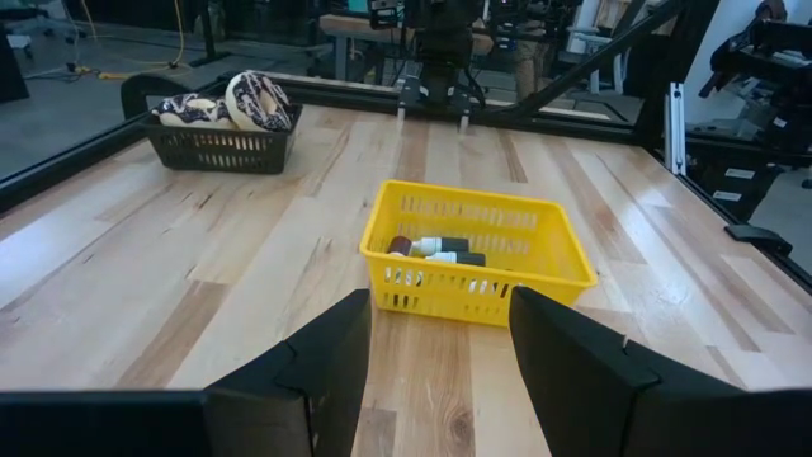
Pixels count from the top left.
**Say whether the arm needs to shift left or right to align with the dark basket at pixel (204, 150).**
left

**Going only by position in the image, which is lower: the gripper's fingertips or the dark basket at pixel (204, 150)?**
the gripper's fingertips

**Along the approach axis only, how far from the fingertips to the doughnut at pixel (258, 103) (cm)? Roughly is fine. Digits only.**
38

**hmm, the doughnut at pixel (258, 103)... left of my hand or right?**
left

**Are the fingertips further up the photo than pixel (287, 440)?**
yes

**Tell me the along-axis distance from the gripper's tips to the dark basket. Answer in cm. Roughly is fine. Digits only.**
35

